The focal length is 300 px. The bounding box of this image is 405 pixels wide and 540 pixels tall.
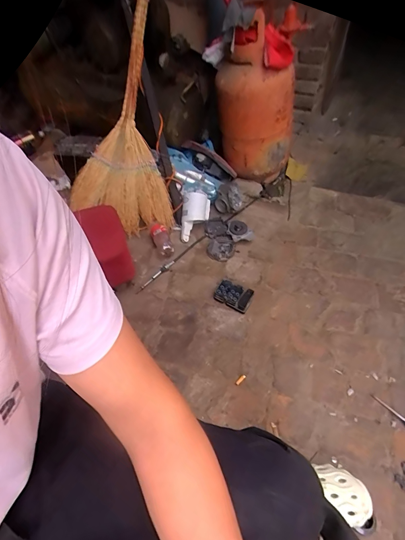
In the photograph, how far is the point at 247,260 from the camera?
1.15 meters

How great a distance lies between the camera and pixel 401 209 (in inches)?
48.24

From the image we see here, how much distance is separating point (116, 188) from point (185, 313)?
1.959 feet

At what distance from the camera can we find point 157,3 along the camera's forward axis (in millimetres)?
1204

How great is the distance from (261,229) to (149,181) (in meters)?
0.49

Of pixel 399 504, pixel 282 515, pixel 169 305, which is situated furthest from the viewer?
pixel 169 305

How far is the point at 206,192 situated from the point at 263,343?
69.8 cm

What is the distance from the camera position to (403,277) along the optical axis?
1051 millimetres

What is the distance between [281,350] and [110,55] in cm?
124.6

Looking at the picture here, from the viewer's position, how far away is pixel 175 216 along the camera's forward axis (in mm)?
1269

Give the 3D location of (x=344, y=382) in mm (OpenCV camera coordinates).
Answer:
(407, 322, 857)

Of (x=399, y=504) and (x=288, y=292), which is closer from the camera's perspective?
(x=399, y=504)

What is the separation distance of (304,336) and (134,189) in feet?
2.81

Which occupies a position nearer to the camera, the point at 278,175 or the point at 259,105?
the point at 259,105

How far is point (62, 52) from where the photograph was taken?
1.22 m

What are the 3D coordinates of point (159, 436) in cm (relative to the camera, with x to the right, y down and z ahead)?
(-4.1, 16.1, 28.6)

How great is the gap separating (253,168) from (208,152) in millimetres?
222

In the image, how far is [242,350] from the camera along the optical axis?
0.93m

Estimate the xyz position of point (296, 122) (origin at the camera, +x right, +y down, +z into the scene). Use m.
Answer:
(0.514, -0.809, 1.643)

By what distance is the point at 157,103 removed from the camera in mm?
1199

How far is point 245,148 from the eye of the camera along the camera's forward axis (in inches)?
50.99

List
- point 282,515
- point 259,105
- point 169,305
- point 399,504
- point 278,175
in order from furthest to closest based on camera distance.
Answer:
point 278,175 > point 259,105 > point 169,305 > point 399,504 > point 282,515
